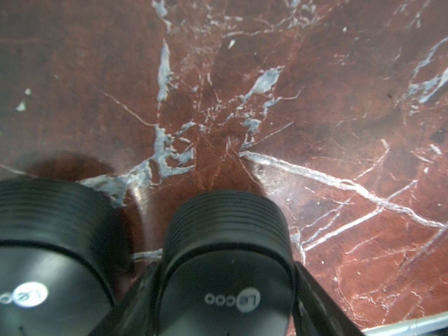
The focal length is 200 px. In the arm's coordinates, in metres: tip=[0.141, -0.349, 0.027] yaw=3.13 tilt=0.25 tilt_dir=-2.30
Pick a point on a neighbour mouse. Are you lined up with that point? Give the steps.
Neighbour mouse: pixel (24, 241)
Spot straight below the gripper: (223, 269)
Error right in the image: about -0.069 m
Error up in the image: about 0.031 m
Image right, in the arm's axes = (cos(yaw), sin(yaw)) = (cos(3.13), sin(3.13)) = (-1.000, 0.012)
Image up, in the arm's axes = (-sin(yaw), cos(yaw)) = (-0.012, -1.000)
Move = error right * image right + error up * image up = -0.069 * (-1.000, 0.012) + 0.031 * (-0.012, -1.000) = (0.069, -0.032) m
New position = tip + move = (0.141, -0.349) + (0.069, -0.032) = (0.210, -0.381) m
Distance to move = sqrt(0.069^2 + (-0.032)^2) = 0.076 m
Lined up (within 0.02 m)? 0.076 >= 0.02, so no
